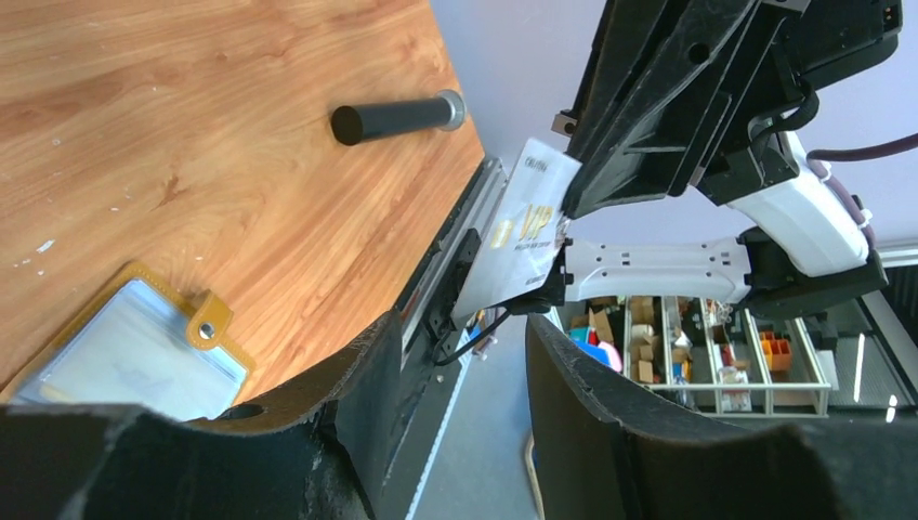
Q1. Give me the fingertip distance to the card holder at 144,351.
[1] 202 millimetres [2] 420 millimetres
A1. [1] 202 millimetres

